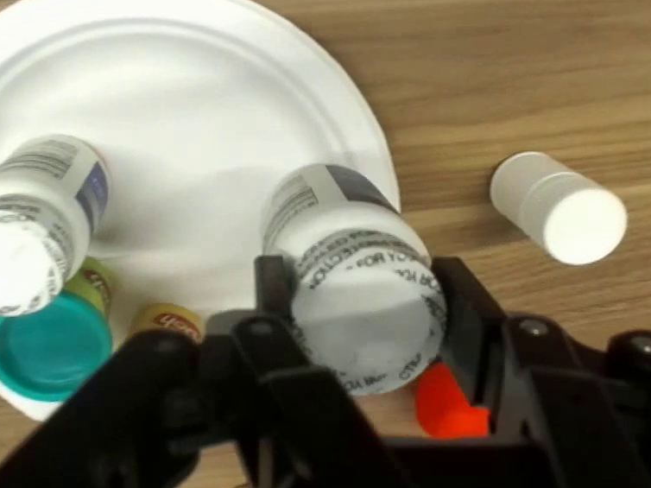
Which horizontal direction does the cap located at (555, 203) take toward the white pill bottle located at (367, 291) in this image, right or left?
Answer: left
Compared with the plate located at (144, 65), is the white pill bottle located at (367, 291) on the right or the left in the picture?
Answer: right
Hey, quick question: would the cap located at (555, 203) be too wide for the gripper if the fingers open to 8 cm? (Y/N)
Answer: N
